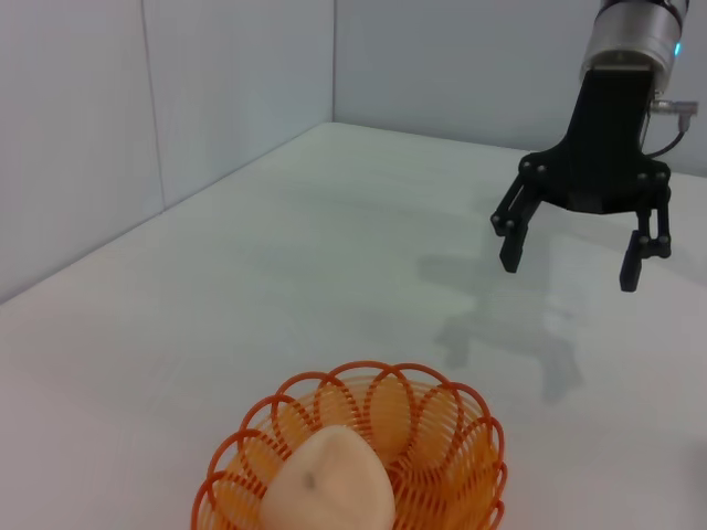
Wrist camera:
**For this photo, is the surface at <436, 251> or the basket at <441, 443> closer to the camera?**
the basket at <441, 443>

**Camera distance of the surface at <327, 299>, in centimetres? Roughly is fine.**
54 cm

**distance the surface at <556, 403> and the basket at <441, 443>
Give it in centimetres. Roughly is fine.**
11 cm

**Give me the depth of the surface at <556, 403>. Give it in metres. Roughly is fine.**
0.44 m

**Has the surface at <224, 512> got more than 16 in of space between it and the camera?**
nope

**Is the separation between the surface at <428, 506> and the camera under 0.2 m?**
nope

